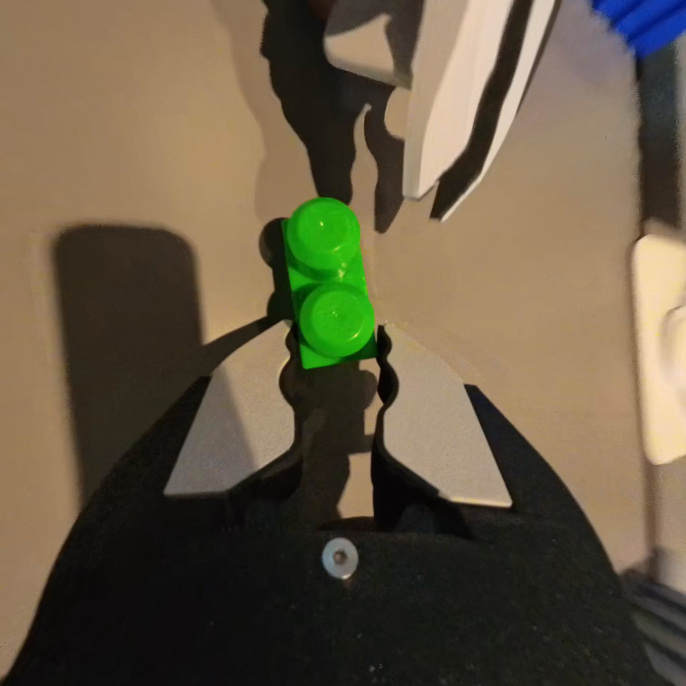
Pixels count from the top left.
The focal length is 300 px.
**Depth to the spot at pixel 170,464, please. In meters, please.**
Estimated at 0.067 meters.

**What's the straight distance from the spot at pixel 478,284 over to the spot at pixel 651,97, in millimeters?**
362 millimeters or so.

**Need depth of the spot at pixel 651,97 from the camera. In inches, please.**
Approximately 13.4 inches.

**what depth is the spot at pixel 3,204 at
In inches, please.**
Roughly 4.0 inches from the viewpoint.

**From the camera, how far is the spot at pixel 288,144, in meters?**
Estimated at 0.150 meters.

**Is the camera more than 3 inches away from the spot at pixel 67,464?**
Yes.

